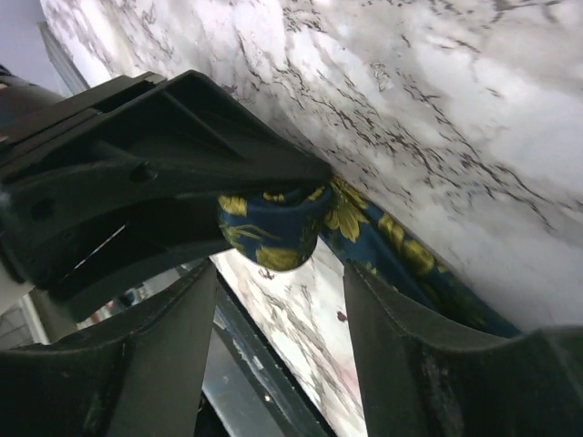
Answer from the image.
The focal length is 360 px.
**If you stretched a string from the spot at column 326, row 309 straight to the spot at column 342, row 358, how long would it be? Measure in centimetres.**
Just about 3.8 centimetres.

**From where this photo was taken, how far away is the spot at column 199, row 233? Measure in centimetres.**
Looks like 17.4 centimetres.

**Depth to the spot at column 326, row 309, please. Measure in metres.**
The spot at column 326, row 309 sits about 0.228 metres away.

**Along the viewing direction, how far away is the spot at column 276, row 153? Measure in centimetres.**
That's 16.2 centimetres.

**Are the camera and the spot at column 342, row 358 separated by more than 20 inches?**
no

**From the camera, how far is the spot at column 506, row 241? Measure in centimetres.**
Close to 11.6 centimetres.

